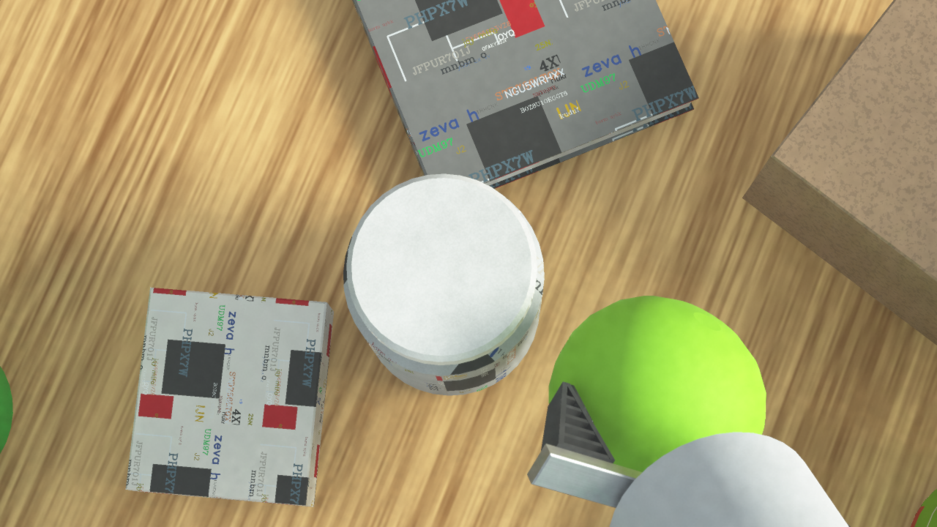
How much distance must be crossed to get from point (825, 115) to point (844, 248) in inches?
2.48

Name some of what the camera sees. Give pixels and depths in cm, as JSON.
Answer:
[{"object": "jar", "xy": [445, 283], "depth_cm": 58.4}]

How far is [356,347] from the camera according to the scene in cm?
69.1

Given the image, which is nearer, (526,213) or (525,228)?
(525,228)

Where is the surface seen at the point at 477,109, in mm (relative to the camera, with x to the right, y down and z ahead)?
(4, -65, 689)

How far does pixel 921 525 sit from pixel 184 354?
30.6 centimetres

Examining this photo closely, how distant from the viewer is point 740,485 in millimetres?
482

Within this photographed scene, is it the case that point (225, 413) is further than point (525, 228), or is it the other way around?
point (225, 413)

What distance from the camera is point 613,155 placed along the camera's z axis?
70.3 cm

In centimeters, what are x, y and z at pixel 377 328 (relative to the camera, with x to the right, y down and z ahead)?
(-3.3, 2.3, 58.2)

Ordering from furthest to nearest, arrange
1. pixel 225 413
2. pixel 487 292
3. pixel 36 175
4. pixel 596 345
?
pixel 36 175 > pixel 225 413 > pixel 487 292 > pixel 596 345

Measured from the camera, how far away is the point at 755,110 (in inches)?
27.75

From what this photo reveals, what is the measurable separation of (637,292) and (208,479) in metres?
0.196

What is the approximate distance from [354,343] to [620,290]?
0.116 meters

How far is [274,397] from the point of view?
2.162 feet

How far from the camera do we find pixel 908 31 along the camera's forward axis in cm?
62.9

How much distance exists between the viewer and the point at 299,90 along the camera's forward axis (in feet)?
2.333

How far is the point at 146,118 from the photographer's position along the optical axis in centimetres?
71.1
